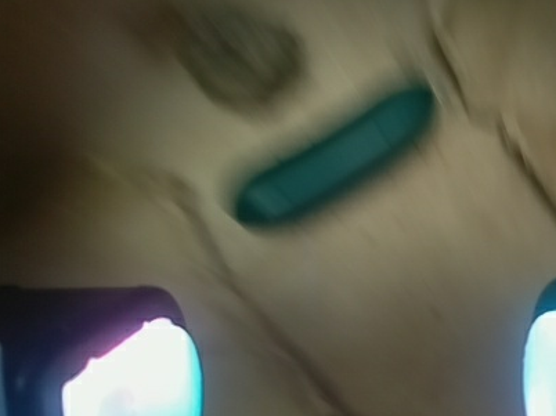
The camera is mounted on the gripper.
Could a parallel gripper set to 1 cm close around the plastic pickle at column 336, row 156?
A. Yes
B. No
B
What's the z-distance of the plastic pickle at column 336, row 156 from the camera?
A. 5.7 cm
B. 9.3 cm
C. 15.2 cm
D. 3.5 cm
C
